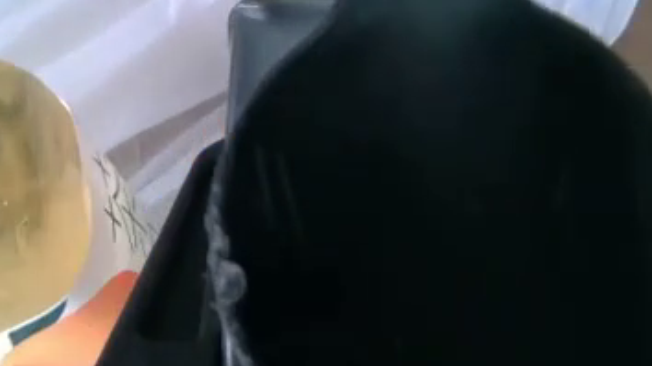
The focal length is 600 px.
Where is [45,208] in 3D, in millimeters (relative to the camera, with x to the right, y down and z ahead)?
(-60, 5, 124)

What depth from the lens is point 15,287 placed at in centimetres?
12.3

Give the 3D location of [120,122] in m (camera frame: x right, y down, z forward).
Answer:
(-0.090, -0.027, 0.258)

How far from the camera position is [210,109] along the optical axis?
274mm

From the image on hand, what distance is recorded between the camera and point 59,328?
0.448 ft

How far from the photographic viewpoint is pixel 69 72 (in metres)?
0.244

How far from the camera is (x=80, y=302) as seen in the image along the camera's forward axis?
0.453 feet

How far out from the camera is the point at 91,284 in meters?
0.140

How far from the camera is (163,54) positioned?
0.872 ft

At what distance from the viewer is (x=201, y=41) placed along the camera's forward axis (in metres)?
0.273

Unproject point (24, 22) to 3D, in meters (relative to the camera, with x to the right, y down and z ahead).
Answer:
(-0.119, -0.063, 0.228)

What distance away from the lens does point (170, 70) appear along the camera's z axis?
268 mm
